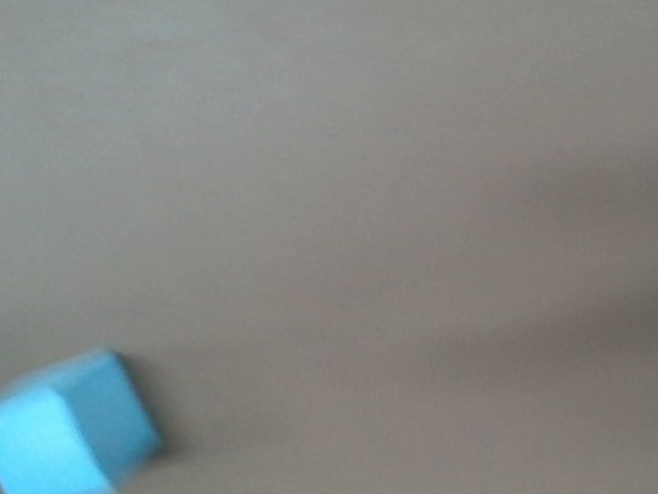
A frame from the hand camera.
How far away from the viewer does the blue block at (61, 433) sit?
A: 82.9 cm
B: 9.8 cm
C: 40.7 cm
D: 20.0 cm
C
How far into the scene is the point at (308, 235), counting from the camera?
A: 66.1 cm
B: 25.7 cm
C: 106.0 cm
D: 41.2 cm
D
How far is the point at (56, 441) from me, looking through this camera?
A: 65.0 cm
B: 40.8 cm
B
